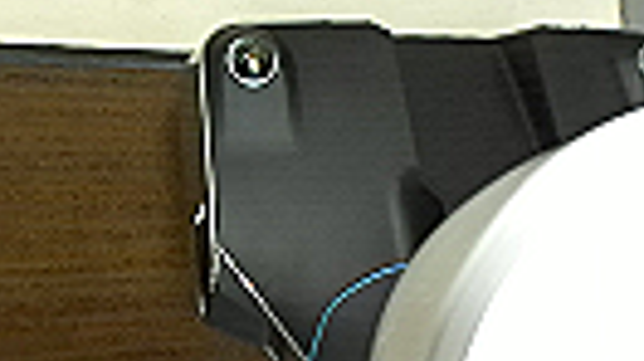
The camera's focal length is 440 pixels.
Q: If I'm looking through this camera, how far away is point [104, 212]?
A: 640 millimetres
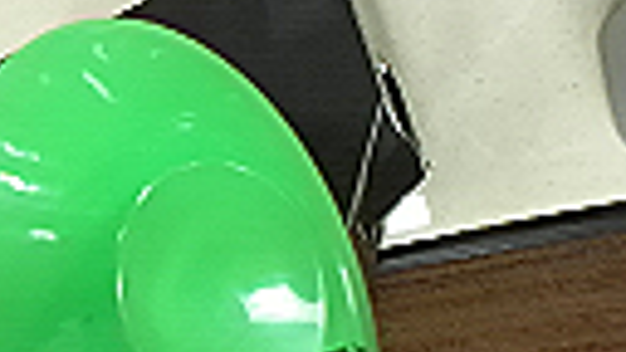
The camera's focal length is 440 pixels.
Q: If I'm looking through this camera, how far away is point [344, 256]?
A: 138 millimetres
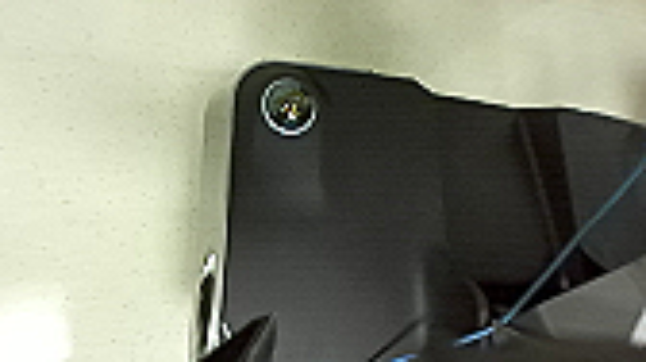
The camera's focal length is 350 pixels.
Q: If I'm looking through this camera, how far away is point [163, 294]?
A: 560 millimetres
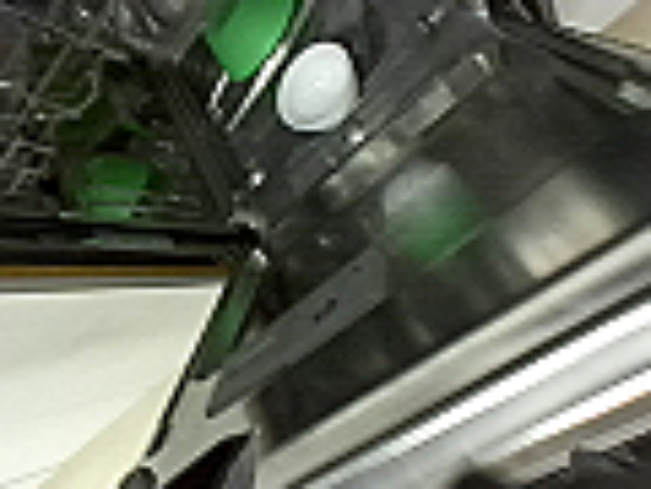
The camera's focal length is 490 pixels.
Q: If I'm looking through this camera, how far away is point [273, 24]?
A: 755 millimetres
